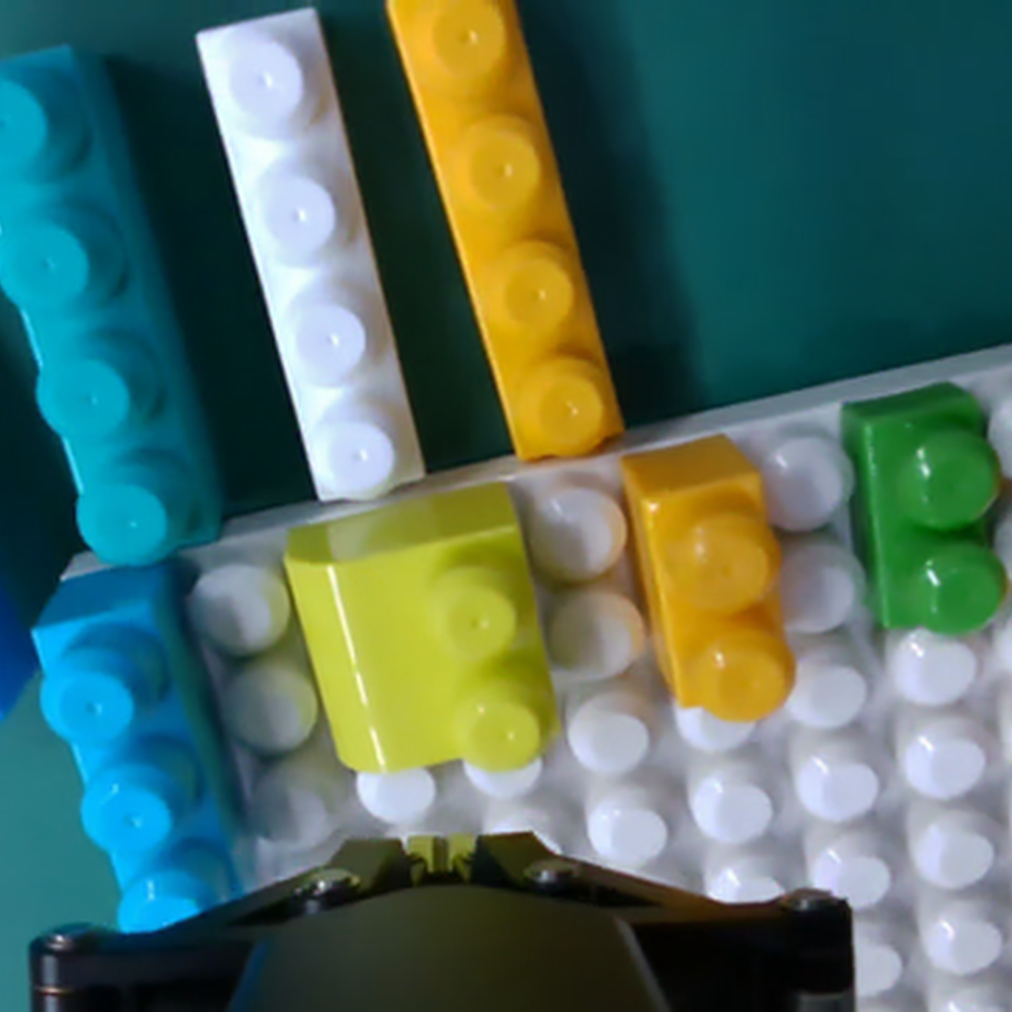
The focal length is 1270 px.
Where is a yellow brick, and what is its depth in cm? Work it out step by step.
Position in the image: (490, 181)
Edges: (455, 236), (566, 206)
Apparent size = √((566 - 455)² + (236 - 206)²) = 115 px
Real size ≈ 3.1 cm
Distance from the camera = focal length × real size / apparent size = 1270 × 3.1 / 115 = 34.2 cm
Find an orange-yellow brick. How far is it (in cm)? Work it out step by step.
Position in the image: (709, 558)
Edges: (684, 445), (742, 718)
Apparent size = √((742 - 684)² + (718 - 445)²) = 279 px
Real size ≈ 7.4 cm
Distance from the camera = focal length × real size / apparent size = 1270 × 7.4 / 279 = 33.7 cm
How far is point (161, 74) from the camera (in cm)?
34.5
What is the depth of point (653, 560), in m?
0.33
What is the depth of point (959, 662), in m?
0.37
